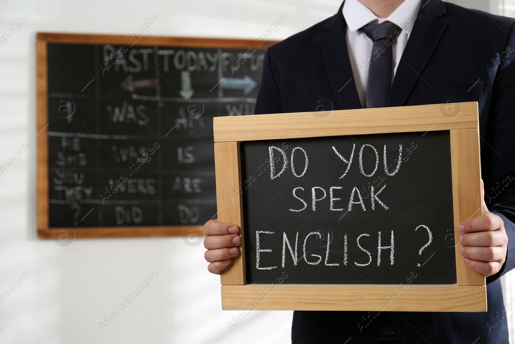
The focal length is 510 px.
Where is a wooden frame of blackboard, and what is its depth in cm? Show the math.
Location: (343, 127)
Edge pixels: (218, 207), (479, 203)
Apparent size = sqrt((479 - 218)**2 + (207 - 203)**2) = 261 px
Real size ~ 32.5 cm
Depth = focal length * real size / apparent size = 510 * 32.5 / 261 = 63.5 cm
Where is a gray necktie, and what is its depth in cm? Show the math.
Location: (380, 62)
Edge pixels: (376, 106), (383, 21)
Apparent size = sqrt((383 - 376)**2 + (106 - 21)**2) = 85 px
Real size ~ 12.4 cm
Depth = focal length * real size / apparent size = 510 * 12.4 / 85 = 74.4 cm
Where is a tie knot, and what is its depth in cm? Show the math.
Location: (381, 31)
Edge pixels: (359, 29), (399, 29)
Apparent size = 399 - 359 = 40 px
Real size ~ 6.0 cm
Depth = focal length * real size / apparent size = 510 * 6.0 / 40 = 76.5 cm
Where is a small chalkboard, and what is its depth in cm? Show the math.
Location: (352, 208)
Edge pixels: (218, 208), (480, 208)
Apparent size = 480 - 218 = 262 px
Real size ~ 33.2 cm
Depth = focal length * real size / apparent size = 510 * 33.2 / 262 = 64.6 cm
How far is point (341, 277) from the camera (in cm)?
65.5
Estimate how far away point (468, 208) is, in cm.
61.4
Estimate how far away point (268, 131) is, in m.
0.66
